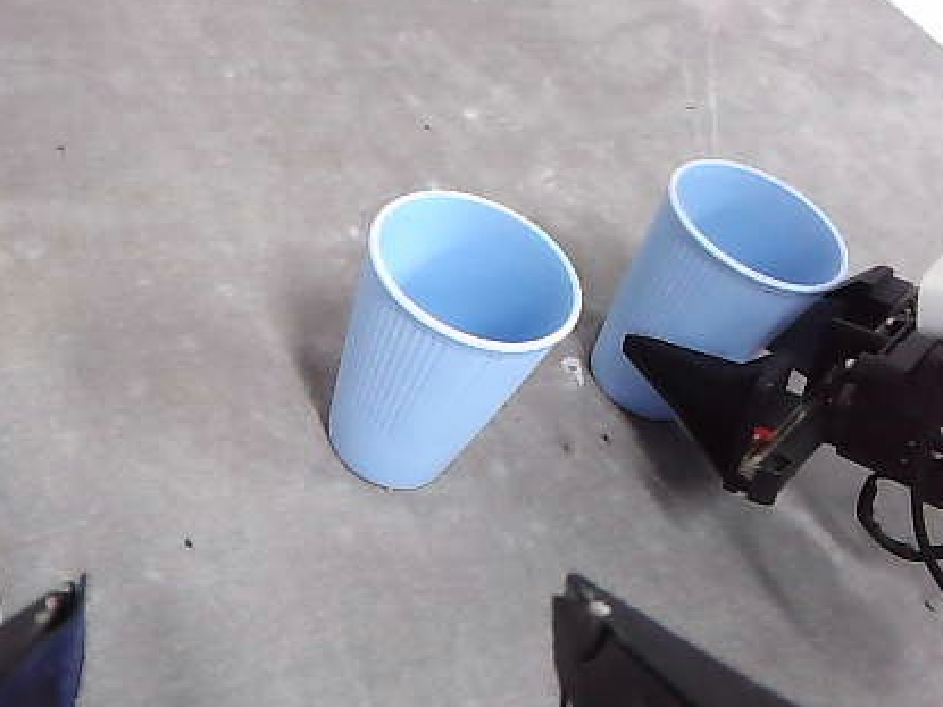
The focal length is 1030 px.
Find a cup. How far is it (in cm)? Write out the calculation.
Position in the image: (469, 292)
Edges: (330, 432), (521, 219)
Apparent span = sqrt((521 - 330)^2 + (432 - 219)^2) = 286 px
Real span ≈ 11.7 cm
Distance from the camera = focal length * real span / apparent span = 1030 * 11.7 / 286 = 42.1 cm
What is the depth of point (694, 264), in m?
0.424
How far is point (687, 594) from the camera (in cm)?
44.6
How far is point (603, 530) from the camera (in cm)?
45.6
